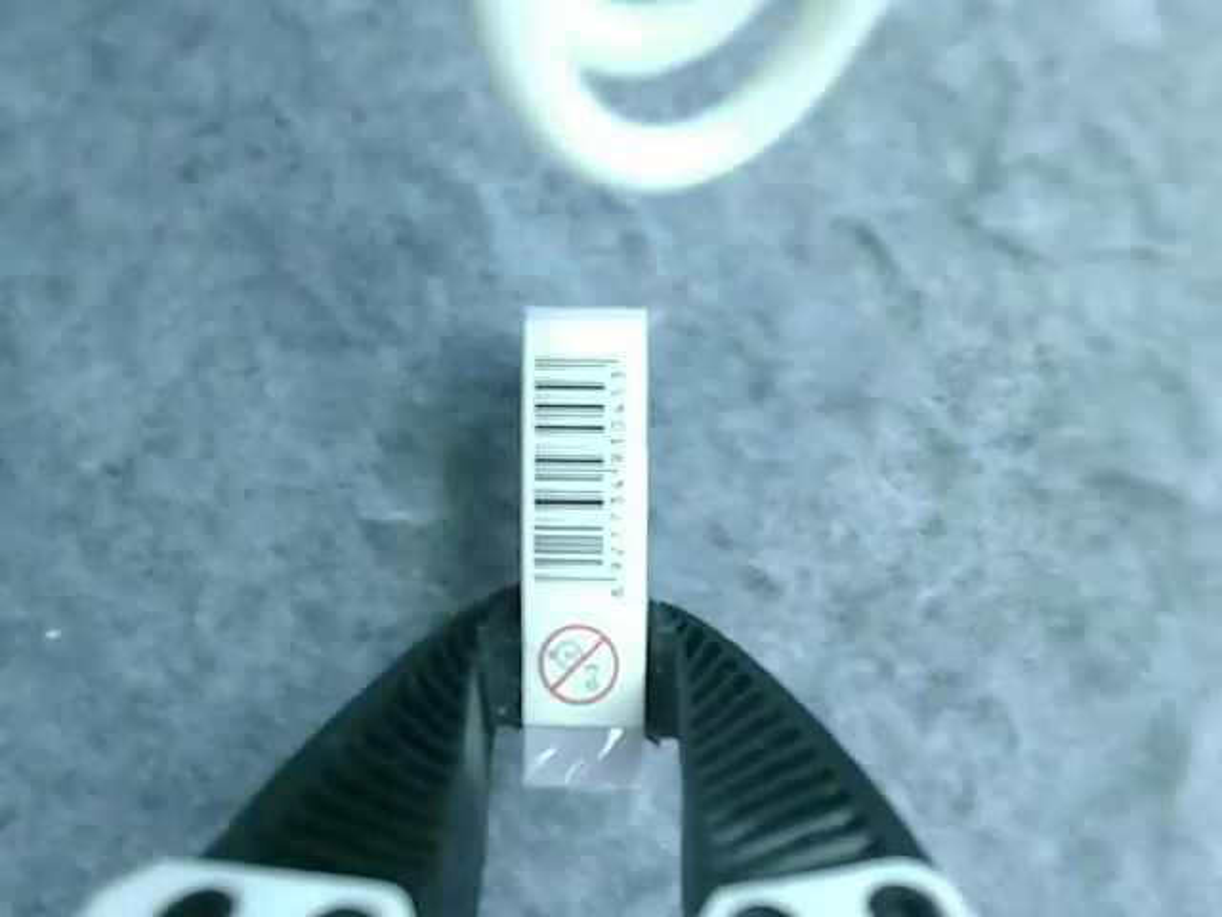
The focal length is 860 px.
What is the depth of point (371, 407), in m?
0.13
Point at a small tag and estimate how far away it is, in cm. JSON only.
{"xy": [583, 354], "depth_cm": 10.5}
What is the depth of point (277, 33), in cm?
11.9
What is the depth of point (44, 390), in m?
0.12
